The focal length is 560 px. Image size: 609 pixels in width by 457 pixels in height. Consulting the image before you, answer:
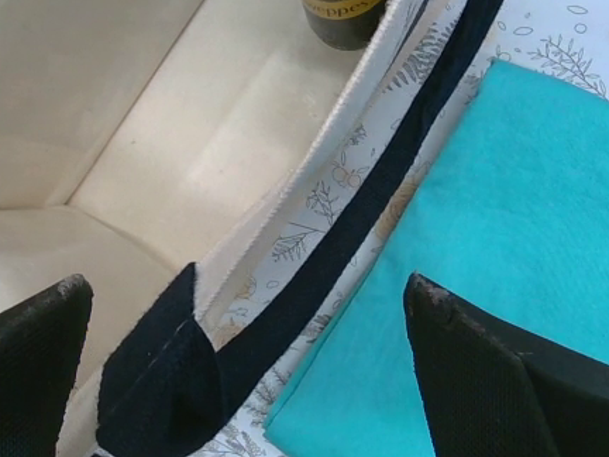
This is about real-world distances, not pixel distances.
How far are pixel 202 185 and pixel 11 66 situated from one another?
0.487 ft

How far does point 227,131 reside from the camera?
1.209ft

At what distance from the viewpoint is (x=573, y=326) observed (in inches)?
12.61

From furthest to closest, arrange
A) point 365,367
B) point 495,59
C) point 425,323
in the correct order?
point 365,367, point 495,59, point 425,323

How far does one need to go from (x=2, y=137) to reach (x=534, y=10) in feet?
1.039

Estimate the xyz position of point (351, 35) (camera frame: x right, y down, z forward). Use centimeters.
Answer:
(2.7, -11.1, 32.0)

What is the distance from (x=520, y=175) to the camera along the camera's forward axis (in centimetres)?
31.8

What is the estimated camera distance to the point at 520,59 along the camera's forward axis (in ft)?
1.139

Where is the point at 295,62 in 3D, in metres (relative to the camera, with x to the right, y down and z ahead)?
(-0.006, -0.109, 0.361)

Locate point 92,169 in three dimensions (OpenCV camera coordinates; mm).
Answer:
(-150, -41, 378)

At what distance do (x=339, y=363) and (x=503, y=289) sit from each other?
0.104m

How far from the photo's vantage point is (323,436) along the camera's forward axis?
1.107ft

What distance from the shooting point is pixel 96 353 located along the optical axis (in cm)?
22.3

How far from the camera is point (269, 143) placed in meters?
0.365

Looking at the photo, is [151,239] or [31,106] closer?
[31,106]

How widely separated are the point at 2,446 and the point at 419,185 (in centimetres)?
29.5

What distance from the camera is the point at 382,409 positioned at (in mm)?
334

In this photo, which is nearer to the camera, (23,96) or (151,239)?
(23,96)

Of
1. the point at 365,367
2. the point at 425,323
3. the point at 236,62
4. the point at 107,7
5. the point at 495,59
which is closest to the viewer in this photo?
the point at 425,323

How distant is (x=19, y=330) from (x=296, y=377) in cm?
26.2

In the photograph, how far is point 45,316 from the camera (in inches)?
4.39

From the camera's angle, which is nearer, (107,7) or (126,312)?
(126,312)

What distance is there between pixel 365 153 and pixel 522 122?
0.092 metres
